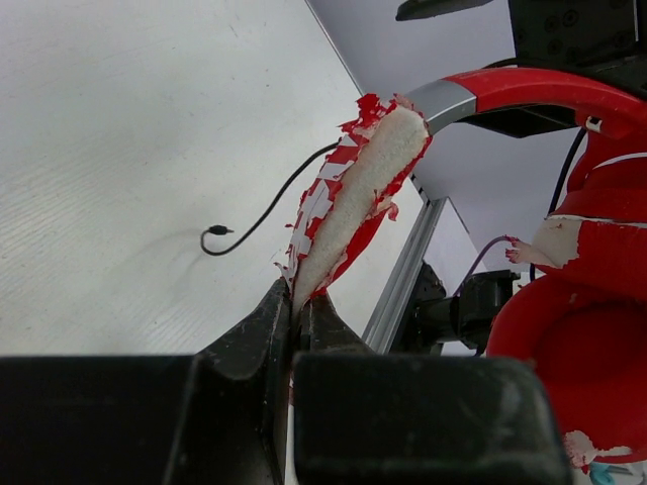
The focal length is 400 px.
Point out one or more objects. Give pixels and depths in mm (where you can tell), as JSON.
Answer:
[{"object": "headband", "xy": [349, 193], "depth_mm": 107}, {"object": "cord", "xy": [268, 210]}]

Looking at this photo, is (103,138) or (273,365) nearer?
(273,365)

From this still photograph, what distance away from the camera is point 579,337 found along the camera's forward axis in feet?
0.514

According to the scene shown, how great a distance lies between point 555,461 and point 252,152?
424mm

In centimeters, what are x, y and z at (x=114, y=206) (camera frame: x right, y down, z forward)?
(-15.5, -3.1, 30.5)

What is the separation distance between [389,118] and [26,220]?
0.861 feet

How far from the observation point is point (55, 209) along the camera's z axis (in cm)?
27.4

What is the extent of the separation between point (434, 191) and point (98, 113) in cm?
60.7

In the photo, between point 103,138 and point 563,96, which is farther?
point 103,138

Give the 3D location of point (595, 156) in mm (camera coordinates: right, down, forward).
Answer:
(104, -34, 146)

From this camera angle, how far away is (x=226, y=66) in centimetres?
43.1

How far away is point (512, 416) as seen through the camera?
0.103 ft

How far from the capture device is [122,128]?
325 millimetres

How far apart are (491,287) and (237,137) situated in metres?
0.348

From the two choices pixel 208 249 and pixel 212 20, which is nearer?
pixel 208 249

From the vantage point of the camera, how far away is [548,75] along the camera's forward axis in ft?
0.360

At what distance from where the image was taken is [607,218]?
0.136m

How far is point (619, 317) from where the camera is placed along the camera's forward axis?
15.2 cm
